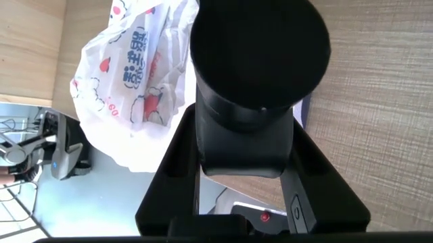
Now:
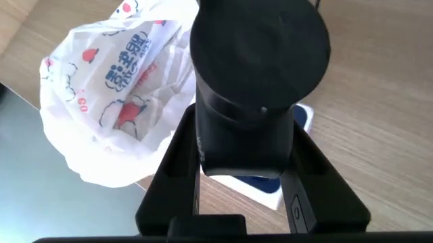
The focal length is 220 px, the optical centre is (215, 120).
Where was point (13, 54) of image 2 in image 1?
[60, 87]
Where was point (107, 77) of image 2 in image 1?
[124, 79]
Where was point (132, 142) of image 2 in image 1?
[159, 128]
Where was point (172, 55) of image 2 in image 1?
[170, 37]
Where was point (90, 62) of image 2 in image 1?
[107, 71]
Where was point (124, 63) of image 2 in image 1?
[134, 61]
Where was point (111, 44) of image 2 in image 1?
[119, 49]
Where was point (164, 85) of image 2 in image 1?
[171, 69]
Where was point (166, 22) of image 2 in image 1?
[155, 9]
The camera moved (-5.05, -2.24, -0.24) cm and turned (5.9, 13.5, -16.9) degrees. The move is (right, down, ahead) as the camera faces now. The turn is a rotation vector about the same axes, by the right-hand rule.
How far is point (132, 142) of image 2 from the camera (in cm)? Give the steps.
In image 1: (159, 128)
Lens distortion: small
Corrected for the turn = (159, 128) rotated by (-5.9, -13.5, 16.9) degrees = (96, 126)
Disparity in x = 96 − 132 = -36 px
Pixels from centre = 96 − 215 = -119 px
Depth = (focal length × move right − pixels from centre × move ahead) ÷ disparity = (220 × (-5.05) − (-119) × (-0.24)) ÷ (-36) = (-1111 − 28.56) ÷ (-36) = -1139.56 ÷ (-36) = 31.7 cm
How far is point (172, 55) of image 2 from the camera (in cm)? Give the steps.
In image 1: (170, 37)
Lens distortion: small
Corrected for the turn = (170, 37) rotated by (-5.9, -13.5, 16.9) degrees = (140, 40)
Disparity in x = 140 − 172 = -32 px
Pixels from centre = 140 − 215 = -75 px
Depth = (focal length × move right − pixels from centre × move ahead) ÷ disparity = (220 × (-5.05) − (-75) × (-0.24)) ÷ (-32) = (-1111 − 18) ÷ (-32) = -1129 ÷ (-32) = 35.3 cm
